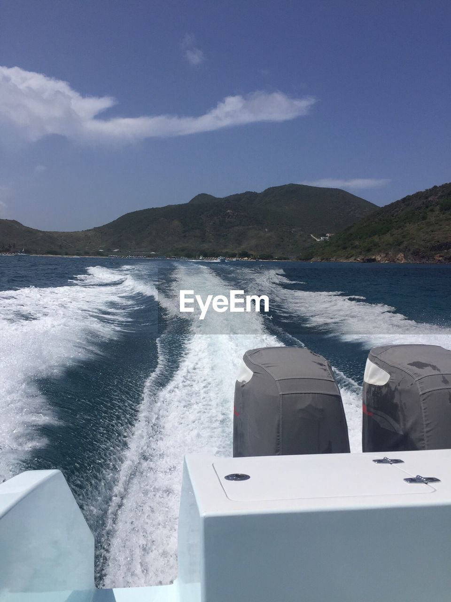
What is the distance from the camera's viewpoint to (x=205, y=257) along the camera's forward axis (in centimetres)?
2964

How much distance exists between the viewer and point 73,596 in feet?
4.44

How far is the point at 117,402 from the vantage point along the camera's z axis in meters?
3.59

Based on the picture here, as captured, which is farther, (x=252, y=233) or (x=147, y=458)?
(x=252, y=233)

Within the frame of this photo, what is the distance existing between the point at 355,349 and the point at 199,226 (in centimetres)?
4663

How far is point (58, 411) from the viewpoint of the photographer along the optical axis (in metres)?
3.10

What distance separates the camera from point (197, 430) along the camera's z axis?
3400 millimetres

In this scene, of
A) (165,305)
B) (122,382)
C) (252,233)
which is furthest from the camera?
(252,233)

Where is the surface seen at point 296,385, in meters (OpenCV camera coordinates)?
(0.27, 0.32, 1.85)

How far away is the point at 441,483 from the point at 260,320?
6.03 metres

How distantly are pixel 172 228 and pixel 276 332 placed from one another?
1728 inches

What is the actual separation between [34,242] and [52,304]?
41173 mm

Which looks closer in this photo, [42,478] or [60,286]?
[42,478]

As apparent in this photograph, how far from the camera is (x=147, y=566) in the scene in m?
1.99

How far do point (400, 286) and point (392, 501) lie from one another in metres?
13.4

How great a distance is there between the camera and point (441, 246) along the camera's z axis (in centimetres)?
2388

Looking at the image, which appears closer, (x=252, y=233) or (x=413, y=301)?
(x=413, y=301)

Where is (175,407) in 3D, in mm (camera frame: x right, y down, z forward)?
(-383, 822, 3771)

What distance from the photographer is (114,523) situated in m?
2.18

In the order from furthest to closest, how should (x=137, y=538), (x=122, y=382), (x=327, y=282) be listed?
1. (x=327, y=282)
2. (x=122, y=382)
3. (x=137, y=538)

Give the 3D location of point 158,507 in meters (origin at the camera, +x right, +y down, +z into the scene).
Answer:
(-0.33, 1.00, 2.37)

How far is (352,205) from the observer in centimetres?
6800

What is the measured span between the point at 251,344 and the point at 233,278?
6275 millimetres
